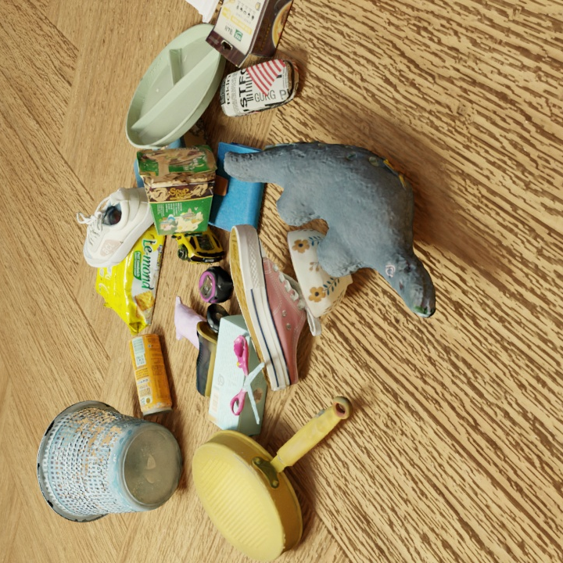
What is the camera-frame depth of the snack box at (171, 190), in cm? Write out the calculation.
Edge pixels: (174, 148), (174, 234)
Physical span across the line of sight ≈ 13.3 cm
Span in pixels = 234 - 148 = 86 px
Focal length ≈ 720 px
Distance from the camera = focal length * physical span / span in pixels = 720 * 13.3 / 86 = 111.3 cm
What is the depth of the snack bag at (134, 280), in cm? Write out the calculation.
Edge pixels: (97, 293), (165, 238)
Physical span across the line of sight ≈ 16.9 cm
Span in pixels = sqrt((165 - 97)^2 + (293 - 238)^2) = 87 px
Distance from the camera = focal length * physical span / span in pixels = 720 * 16.9 / 87 = 139.9 cm
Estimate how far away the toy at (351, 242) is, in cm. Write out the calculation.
Edge pixels: (268, 146), (434, 313)
Physical span across the line of sight ≈ 27.4 cm
Span in pixels = sqrt((434 - 268)^2 + (313 - 146)^2) = 235 px
Distance from the camera = focal length * physical span / span in pixels = 720 * 27.4 / 235 = 83.9 cm
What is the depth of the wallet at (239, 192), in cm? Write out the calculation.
Edge pixels: (237, 143), (227, 231)
Physical span across the line of sight ≈ 13.4 cm
Span in pixels = sqrt((237 - 227)^2 + (231 - 143)^2) = 89 px
Distance from the camera = focal length * physical span / span in pixels = 720 * 13.4 / 89 = 108.4 cm
